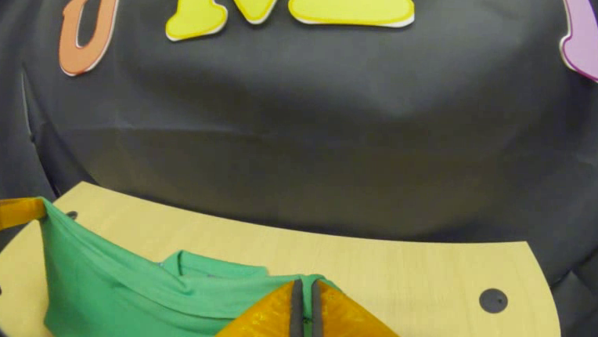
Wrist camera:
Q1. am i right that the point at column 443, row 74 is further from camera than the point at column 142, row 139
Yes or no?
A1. No.

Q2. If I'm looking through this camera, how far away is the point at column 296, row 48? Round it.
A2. 28 centimeters.

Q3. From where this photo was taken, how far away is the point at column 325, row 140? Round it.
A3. 33 centimeters.

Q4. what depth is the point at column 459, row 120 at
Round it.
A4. 27 centimeters.

